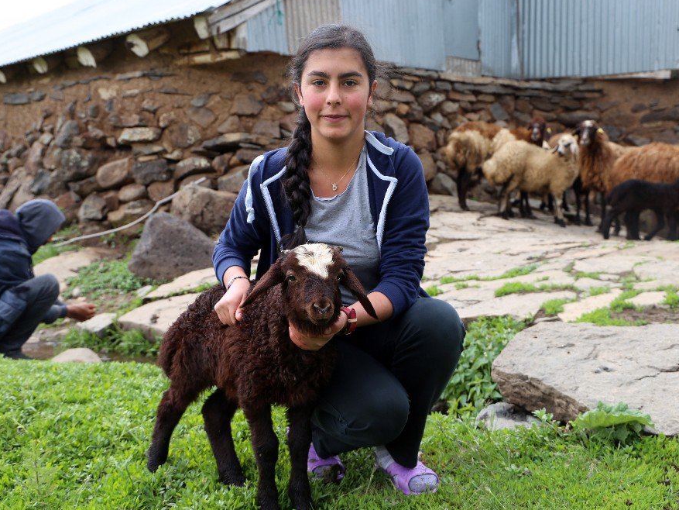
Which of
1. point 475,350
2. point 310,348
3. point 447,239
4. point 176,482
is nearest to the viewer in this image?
point 310,348

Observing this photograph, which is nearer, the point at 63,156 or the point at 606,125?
the point at 63,156

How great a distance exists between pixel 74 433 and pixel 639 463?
9.42 feet

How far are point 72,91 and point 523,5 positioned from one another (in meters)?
10.2

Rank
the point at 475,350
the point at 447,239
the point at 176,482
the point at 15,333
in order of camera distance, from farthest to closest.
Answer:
the point at 447,239
the point at 15,333
the point at 475,350
the point at 176,482

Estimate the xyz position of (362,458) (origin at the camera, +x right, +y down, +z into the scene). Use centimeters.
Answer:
(12, 105, 321)

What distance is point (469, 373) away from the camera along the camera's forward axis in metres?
4.50

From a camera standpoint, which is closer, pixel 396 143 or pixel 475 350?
pixel 396 143

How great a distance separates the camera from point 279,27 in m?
9.95

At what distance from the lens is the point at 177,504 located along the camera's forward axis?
9.08 ft

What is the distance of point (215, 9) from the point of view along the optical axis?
9.10 metres

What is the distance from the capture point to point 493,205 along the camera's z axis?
13541mm

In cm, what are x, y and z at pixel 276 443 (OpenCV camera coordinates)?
(-27, 79, 261)

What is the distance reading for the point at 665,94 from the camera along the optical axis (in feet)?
43.6

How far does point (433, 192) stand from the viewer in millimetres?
13200

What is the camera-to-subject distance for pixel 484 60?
46.2 feet

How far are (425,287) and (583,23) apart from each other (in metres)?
10.2

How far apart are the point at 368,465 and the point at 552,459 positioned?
89 cm

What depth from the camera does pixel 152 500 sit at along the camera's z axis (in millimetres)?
2837

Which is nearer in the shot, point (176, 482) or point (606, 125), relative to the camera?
point (176, 482)

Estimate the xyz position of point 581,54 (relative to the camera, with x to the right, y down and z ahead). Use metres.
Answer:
(5.50, -4.54, 14.00)

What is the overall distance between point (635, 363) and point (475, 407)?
105 cm

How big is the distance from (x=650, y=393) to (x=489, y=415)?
95cm
